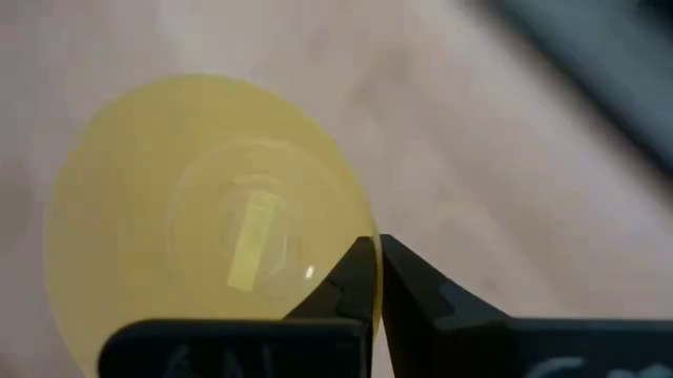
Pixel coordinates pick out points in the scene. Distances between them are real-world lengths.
Measured point to point, pixel 454,107 and pixel 297,109 are 13.4 centimetres apart.
The photo places pixel 594,107 at a depth of 30.6 centimetres.
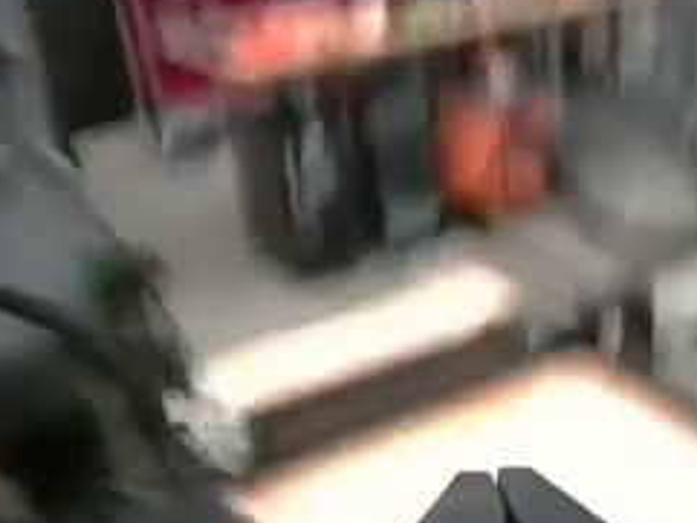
Measured point to point, pixel 47,218 and pixel 565,218 are 312.9 centimetres apart.
The photo places pixel 174,192 at a depth of 415.8 centimetres.
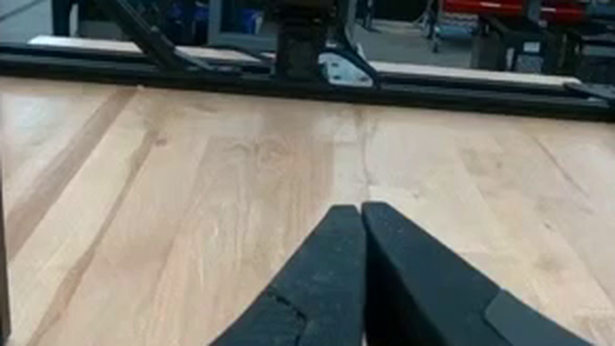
Measured point to point, pixel 375,121 and pixel 237,66 are 18.7 centimetres apart.
The photo places pixel 584,106 at a depth of 76.8 centimetres.
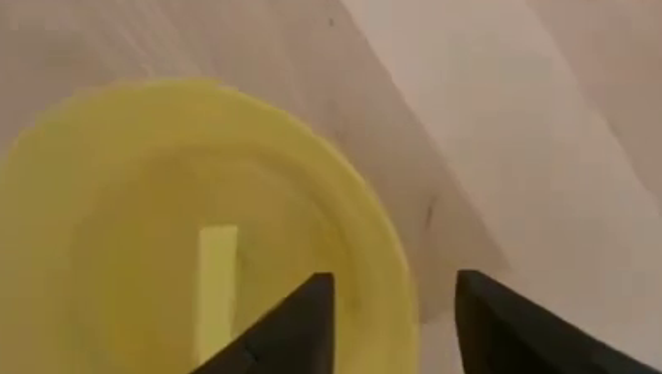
Measured point to point, pixel 4,321 and pixel 294,222 are 9.2 centimetres apart.
The photo places pixel 536,267 at a depth of 15.4 centimetres.
